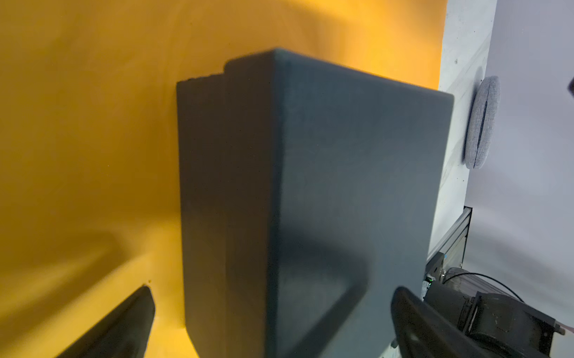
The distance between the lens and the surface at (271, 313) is 2.7 in.
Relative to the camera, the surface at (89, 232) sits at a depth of 3.8 in.
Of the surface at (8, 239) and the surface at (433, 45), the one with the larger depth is the surface at (433, 45).
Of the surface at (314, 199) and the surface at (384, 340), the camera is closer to the surface at (314, 199).
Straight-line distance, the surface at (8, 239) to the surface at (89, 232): 0.9 in.
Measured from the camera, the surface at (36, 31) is 2.9 in away.
